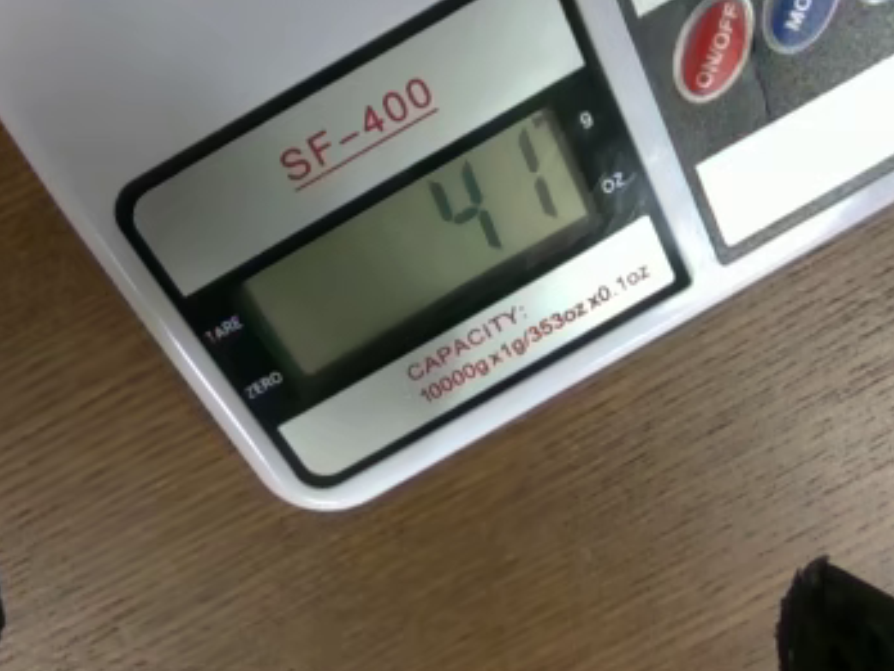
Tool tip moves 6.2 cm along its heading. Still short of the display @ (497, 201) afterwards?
No
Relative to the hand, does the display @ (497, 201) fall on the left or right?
right
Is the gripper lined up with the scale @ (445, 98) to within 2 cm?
No
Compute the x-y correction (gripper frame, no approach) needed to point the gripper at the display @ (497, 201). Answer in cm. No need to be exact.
1 to the right, 3 up
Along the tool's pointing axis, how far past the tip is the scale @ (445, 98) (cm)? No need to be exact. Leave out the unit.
4
